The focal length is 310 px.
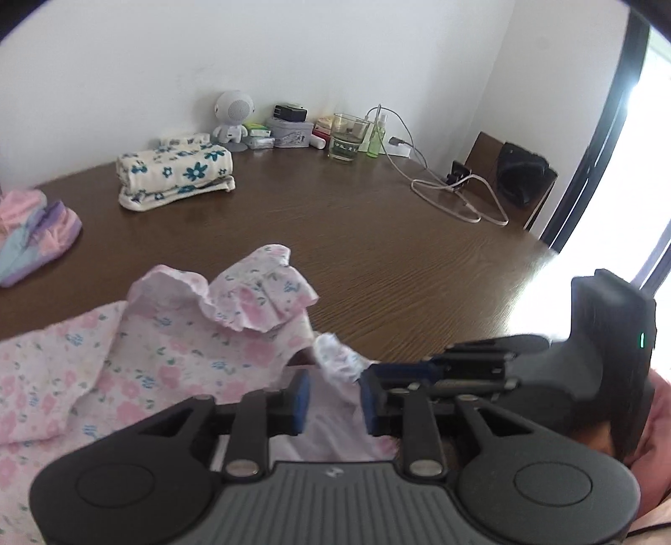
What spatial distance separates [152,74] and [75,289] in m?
0.464

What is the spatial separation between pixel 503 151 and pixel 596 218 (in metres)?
0.649

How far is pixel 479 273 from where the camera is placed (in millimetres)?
439

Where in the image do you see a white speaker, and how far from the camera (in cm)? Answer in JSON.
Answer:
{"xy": [233, 113], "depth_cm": 52.5}

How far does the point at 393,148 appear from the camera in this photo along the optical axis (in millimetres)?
847

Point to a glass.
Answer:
(346, 136)

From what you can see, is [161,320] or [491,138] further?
[491,138]

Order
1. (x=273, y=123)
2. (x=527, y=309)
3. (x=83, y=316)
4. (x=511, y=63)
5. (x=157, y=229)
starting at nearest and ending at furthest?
(x=83, y=316), (x=157, y=229), (x=527, y=309), (x=273, y=123), (x=511, y=63)

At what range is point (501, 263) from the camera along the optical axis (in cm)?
49.9

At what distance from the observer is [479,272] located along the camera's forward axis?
1.460 feet

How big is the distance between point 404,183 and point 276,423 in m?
0.676

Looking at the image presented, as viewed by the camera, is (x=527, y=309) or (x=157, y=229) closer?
(x=157, y=229)

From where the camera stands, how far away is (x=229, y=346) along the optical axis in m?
0.236

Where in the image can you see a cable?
(453, 193)

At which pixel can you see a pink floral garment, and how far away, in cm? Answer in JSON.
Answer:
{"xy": [176, 348], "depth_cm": 22.0}

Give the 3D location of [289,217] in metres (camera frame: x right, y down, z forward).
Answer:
(-0.063, -0.118, 0.413)

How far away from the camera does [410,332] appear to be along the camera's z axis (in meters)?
0.304

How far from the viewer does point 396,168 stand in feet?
2.438

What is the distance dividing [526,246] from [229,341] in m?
0.673

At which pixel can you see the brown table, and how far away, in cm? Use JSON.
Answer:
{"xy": [399, 243], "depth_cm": 43.7}

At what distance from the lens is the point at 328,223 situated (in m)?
0.426

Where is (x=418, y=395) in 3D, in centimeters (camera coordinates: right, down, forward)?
(2.8, 3.1, 10.0)
